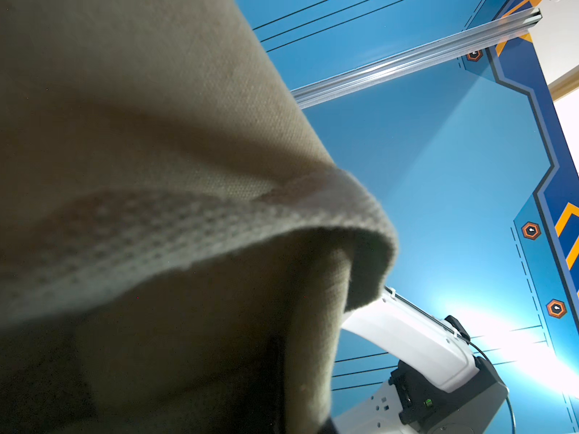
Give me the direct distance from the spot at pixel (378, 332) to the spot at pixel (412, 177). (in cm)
Around 56.3 cm.
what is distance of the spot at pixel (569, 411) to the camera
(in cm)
Around 62.3 cm.
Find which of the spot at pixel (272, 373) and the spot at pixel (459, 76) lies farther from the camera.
The spot at pixel (459, 76).
